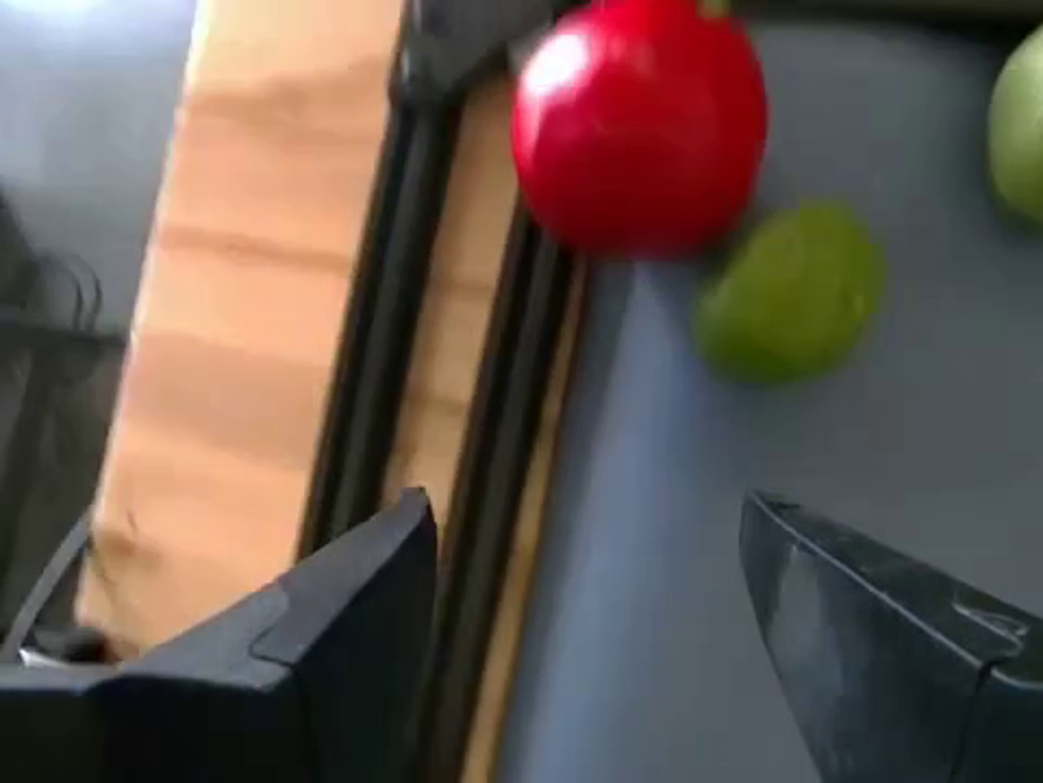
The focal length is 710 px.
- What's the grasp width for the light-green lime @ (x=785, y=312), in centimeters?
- Looks like 4.8 centimeters.
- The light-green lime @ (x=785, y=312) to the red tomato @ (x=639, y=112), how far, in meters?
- Best guess: 0.060 meters.
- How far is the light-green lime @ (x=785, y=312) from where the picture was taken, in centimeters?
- It's 17.3 centimeters away.
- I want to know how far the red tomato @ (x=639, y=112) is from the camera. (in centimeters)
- About 16.7 centimeters.
